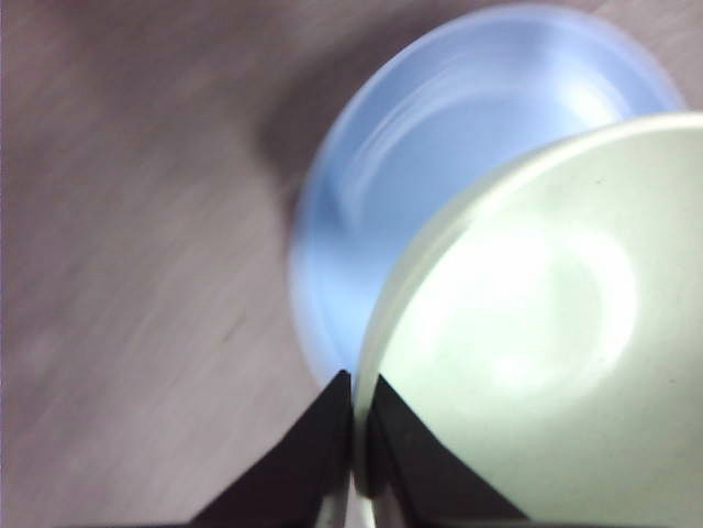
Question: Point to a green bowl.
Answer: [539, 352]

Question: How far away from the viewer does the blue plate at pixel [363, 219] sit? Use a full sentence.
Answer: The blue plate at pixel [363, 219] has a depth from the camera of 228 millimeters.

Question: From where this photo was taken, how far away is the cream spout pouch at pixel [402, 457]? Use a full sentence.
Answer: I don't see the cream spout pouch anywhere in the frame.

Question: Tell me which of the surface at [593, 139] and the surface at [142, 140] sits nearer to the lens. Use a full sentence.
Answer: For the surface at [593, 139] versus the surface at [142, 140], closer to the camera is the surface at [593, 139].

